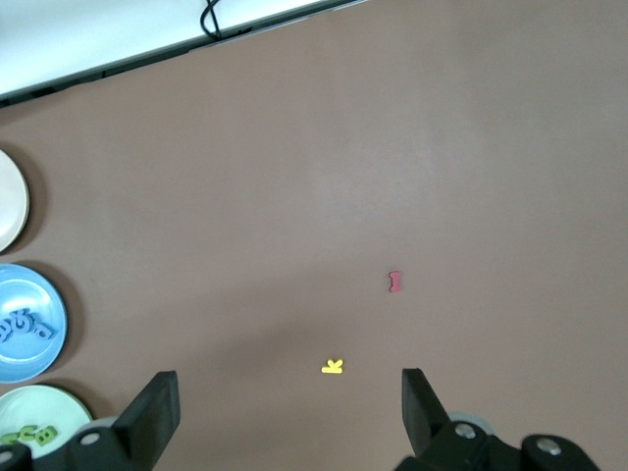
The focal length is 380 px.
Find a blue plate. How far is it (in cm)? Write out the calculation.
Position in the image: (33, 321)
Opposite edges: (33, 271), (33, 376)
Span in pixels = 376 - 271 = 105 px
True span ≈ 17.7 cm
Depth = focal length · true span / span in pixels = 380 · 17.7 / 105 = 64.1 cm
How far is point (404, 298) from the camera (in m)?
0.615
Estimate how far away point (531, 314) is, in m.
0.607
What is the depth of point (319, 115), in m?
0.609
